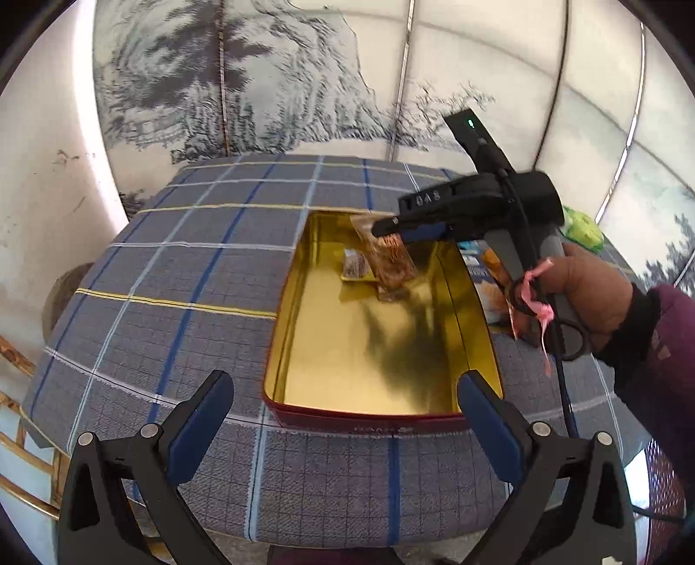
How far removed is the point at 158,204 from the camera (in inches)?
16.15

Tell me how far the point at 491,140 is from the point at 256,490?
0.315 meters

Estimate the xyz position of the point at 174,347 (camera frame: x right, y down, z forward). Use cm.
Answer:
(-16.9, 5.1, 22.1)

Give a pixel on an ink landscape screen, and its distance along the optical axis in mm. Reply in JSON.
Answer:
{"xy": [269, 87], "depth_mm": 530}

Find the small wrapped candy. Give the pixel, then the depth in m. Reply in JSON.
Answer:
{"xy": [357, 266], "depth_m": 0.290}

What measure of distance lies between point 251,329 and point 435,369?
0.179 meters

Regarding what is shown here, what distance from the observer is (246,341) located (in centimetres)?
23.8

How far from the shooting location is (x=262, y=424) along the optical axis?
0.613 feet

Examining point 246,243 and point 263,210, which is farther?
point 263,210

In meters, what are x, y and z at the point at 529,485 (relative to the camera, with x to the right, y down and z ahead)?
(0.045, 0.046, 0.041)

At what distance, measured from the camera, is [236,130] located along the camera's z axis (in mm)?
610

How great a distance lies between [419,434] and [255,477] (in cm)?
13.2

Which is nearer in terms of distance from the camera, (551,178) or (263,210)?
(263,210)

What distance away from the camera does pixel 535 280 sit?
15.2cm

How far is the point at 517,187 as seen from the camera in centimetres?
14.3

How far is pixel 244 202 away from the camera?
1.353 feet

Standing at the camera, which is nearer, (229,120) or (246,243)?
(246,243)

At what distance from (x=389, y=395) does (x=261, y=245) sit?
0.243m

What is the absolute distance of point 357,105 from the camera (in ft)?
1.956
